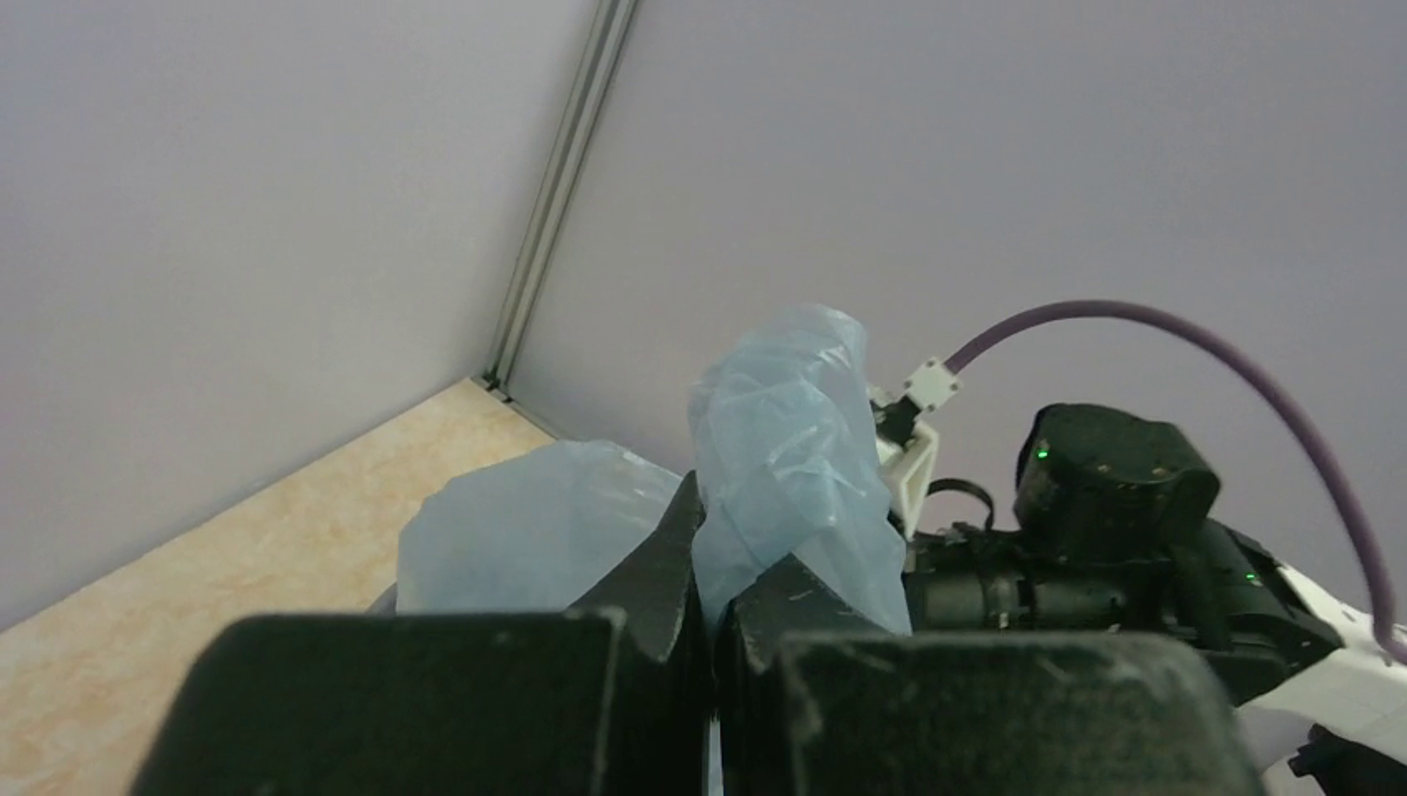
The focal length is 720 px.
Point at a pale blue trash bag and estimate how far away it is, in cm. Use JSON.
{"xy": [793, 490], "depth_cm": 9.6}
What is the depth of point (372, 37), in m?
0.508
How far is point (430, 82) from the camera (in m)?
0.581
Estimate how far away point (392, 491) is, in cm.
74.7
